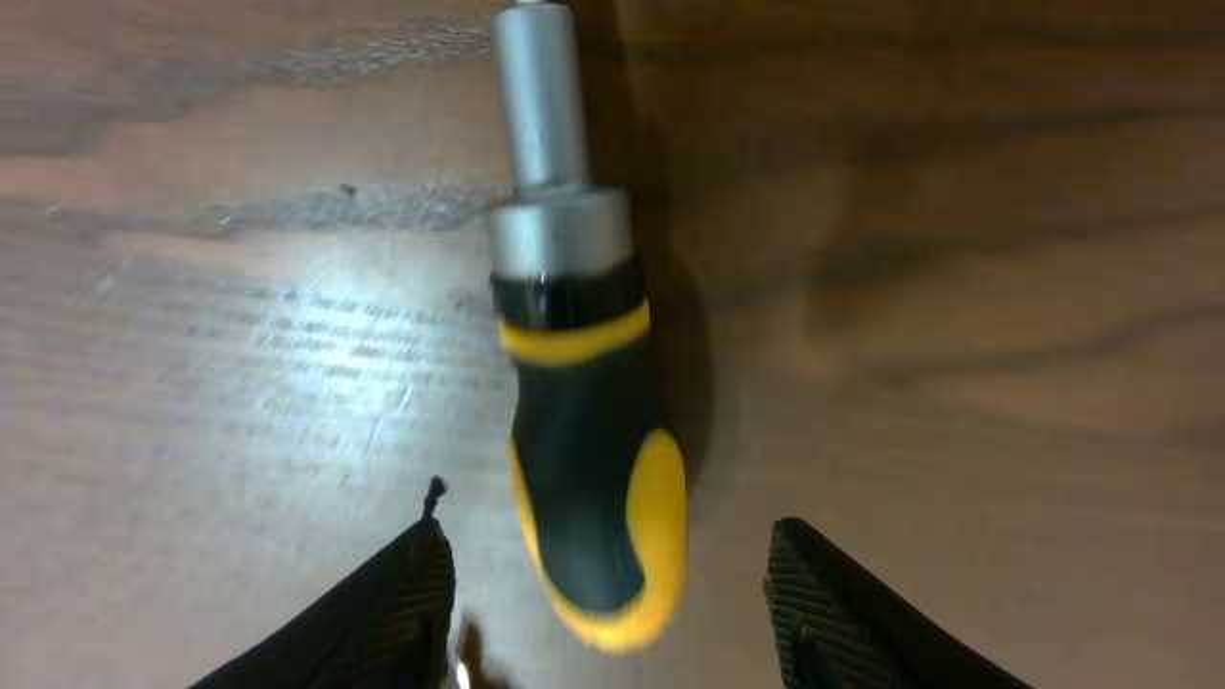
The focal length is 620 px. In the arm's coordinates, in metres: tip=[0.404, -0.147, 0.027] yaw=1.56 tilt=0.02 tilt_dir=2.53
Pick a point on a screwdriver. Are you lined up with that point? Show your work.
Screwdriver: at (598, 469)
Spot straight below the gripper: (605, 536)
Error right in the picture: about -0.002 m
Error up in the picture: about 0.012 m
Picture right, in the arm's axes = (cos(yaw), sin(yaw)) = (cos(1.56), sin(1.56)) = (0.011, 1.000)
Picture up, in the arm's axes = (-sin(yaw), cos(yaw)) = (-1.000, 0.011)
Move = error right * picture right + error up * picture up = -0.002 * (0.011, 1.000) + 0.012 * (-1.000, 0.011) = (-0.012, -0.002) m
New position = tip + move = (0.404, -0.147) + (-0.012, -0.002) = (0.392, -0.149) m
Distance to move = sqrt((-0.012)^2 + (-0.002)^2) = 0.012 m
Lined up (within 0.02 m)? 0.012 < 0.02, so yes
